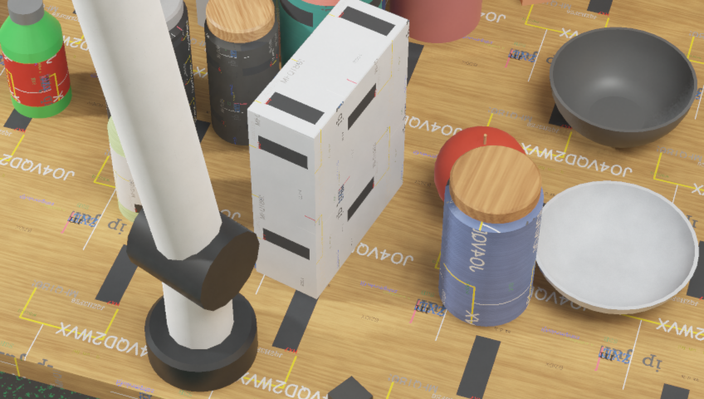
**Question:** Tell me: the point at (609, 81) or the jar at pixel (490, 235), which is nearer the camera?
**Answer:** the jar at pixel (490, 235)

**Question:** Which of the point at (3, 12) or the bottle at pixel (35, 60) is the shorter distance from the camera?
**Answer:** the bottle at pixel (35, 60)

**Question:** Find the distance between the bowl at pixel (622, 86) and the camera. A rough figure will do. Spell it out.
**Answer:** one hundred sixty-three centimetres

**Question:** Camera-to-point at (391, 151) range? A rough figure will do. Spell it out.
**Answer:** one hundred fifty centimetres

**Question:** So how far away from us is the point at (387, 2) in this picture? A rough figure will do. Spell it out.
**Answer:** one hundred seventy-one centimetres

